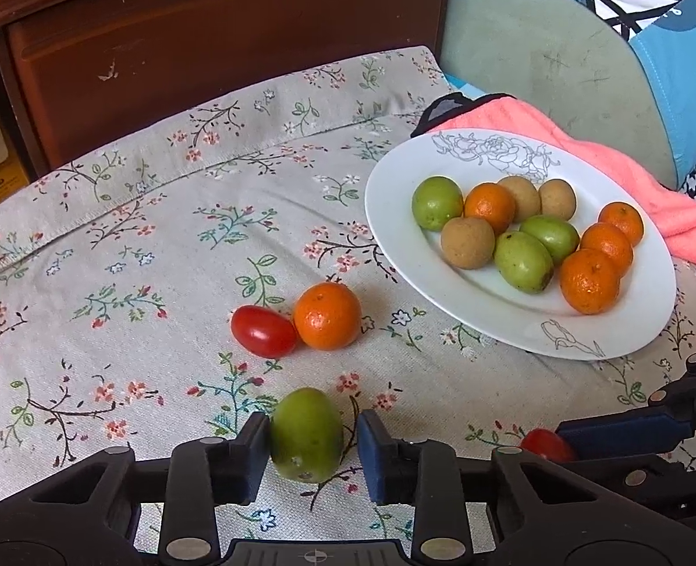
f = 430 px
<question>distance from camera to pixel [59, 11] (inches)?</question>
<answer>7.7 inches</answer>
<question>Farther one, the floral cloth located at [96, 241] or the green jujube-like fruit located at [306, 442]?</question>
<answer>the floral cloth</answer>
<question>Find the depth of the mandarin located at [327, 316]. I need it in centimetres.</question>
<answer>17.8 centimetres</answer>
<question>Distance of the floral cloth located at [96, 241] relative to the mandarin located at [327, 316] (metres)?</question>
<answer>0.166 metres</answer>
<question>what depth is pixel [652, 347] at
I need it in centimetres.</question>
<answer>20.0 centimetres</answer>
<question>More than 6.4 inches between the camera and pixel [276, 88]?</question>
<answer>yes</answer>
